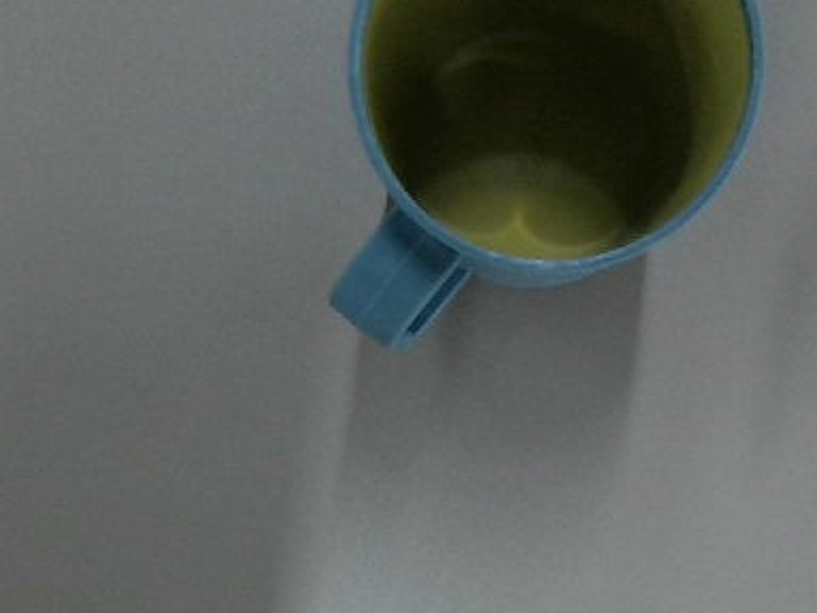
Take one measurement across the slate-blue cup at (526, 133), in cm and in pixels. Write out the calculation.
Real span ≈ 7.9 cm
Edge pixels: (358, 133), (749, 133)
Apparent span = 749 − 358 = 391 px
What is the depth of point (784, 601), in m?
0.311
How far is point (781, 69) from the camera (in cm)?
29.7
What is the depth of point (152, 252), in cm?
28.6
